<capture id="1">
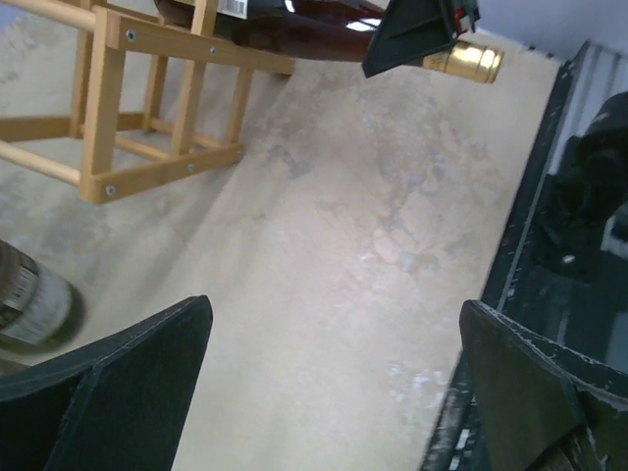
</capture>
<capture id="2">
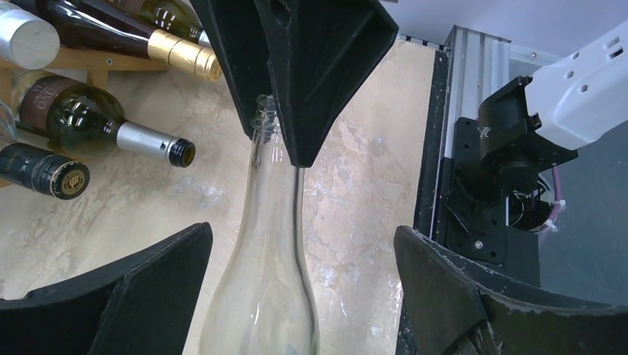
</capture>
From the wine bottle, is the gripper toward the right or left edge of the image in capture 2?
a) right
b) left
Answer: a
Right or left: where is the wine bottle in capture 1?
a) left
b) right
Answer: a
